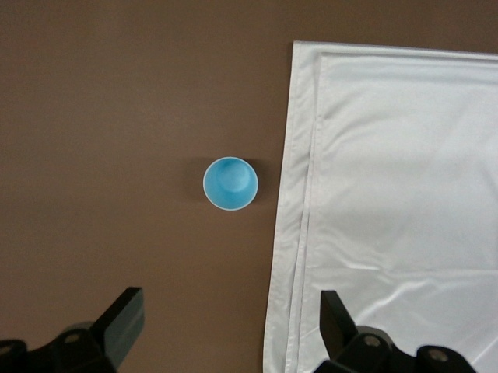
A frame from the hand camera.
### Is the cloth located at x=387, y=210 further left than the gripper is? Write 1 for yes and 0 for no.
0

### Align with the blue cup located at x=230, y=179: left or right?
Left

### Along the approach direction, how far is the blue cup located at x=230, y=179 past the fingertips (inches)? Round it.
14 inches

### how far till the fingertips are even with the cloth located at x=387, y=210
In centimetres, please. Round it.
35 centimetres

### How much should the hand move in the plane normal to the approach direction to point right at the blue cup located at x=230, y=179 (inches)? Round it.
Left 1 inch and up 2 inches

